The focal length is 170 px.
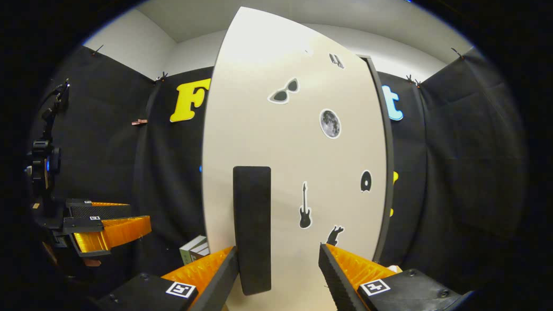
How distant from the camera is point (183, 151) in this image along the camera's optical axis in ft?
2.390

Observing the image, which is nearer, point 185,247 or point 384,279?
point 384,279

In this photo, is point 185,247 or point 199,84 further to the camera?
point 199,84

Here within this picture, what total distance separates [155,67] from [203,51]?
370 mm

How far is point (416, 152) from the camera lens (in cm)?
72.4

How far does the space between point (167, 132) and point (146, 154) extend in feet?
0.620

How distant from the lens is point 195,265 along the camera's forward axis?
0.087 metres

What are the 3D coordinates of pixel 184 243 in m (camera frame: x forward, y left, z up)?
(0.649, 0.463, -0.482)

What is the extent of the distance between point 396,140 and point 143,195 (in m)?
1.408

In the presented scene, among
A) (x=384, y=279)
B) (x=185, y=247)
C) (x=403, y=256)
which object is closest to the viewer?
(x=384, y=279)

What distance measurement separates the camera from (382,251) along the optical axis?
0.671 meters

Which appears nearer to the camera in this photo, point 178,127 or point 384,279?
point 384,279

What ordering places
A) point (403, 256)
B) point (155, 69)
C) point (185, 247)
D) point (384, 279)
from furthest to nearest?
point (155, 69)
point (403, 256)
point (185, 247)
point (384, 279)

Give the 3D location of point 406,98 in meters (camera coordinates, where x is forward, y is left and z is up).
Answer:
(0.778, -0.801, 0.430)

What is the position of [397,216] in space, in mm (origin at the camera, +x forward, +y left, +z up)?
(688, -650, -348)

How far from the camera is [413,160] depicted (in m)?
0.719

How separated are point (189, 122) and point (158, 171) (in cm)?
32.3

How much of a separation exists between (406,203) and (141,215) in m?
1.464

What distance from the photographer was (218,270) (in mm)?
86

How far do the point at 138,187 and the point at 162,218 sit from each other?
0.243 meters

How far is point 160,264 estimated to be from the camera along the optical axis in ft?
2.007

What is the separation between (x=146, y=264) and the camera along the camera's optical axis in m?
0.537

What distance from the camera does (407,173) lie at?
713 mm
